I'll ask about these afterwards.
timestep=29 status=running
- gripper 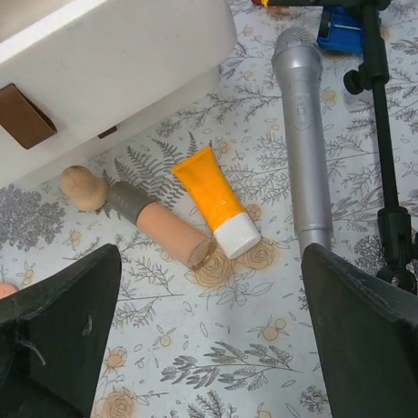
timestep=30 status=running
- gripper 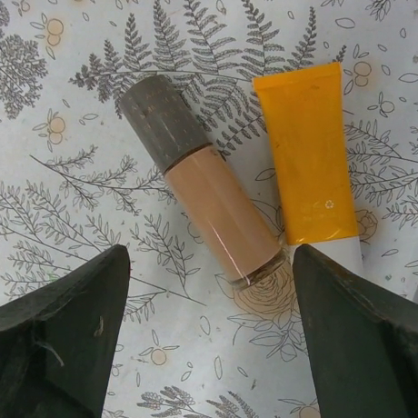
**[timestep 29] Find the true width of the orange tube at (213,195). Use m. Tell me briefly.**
Around 0.035m across.

